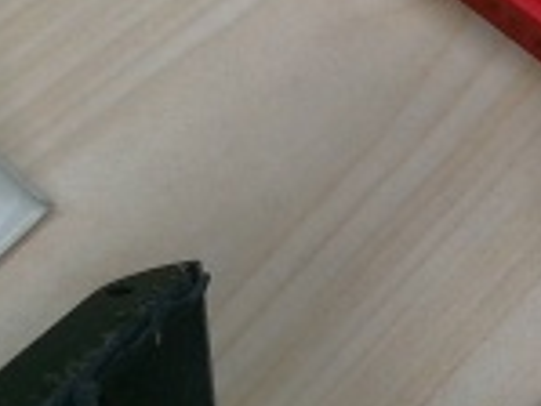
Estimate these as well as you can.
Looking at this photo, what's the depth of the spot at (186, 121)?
From where the picture was taken, the spot at (186, 121) is about 150 mm away.
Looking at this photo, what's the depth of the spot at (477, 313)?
From where the picture was taken, the spot at (477, 313) is about 134 mm away.
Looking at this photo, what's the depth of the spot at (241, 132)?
From where the picture was taken, the spot at (241, 132) is about 148 mm away.
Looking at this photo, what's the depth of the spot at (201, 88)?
From where the picture was taken, the spot at (201, 88) is about 152 mm away.
